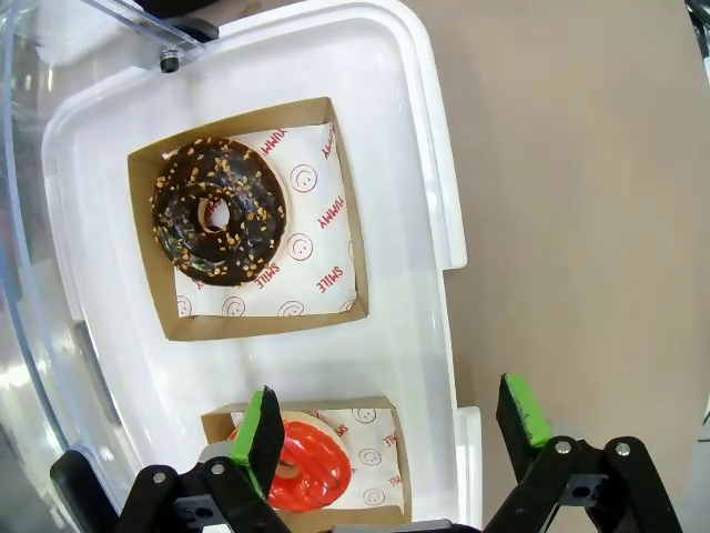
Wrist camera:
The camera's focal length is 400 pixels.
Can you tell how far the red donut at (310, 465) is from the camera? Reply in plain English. From the lens, the red donut at (310, 465) is about 26.2 centimetres away.
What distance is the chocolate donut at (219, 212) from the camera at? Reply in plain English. Measured from the camera, the chocolate donut at (219, 212) is 24.3 centimetres away.
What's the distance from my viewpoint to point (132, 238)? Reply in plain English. From where the picture was taken, point (132, 238) is about 27.8 centimetres away.
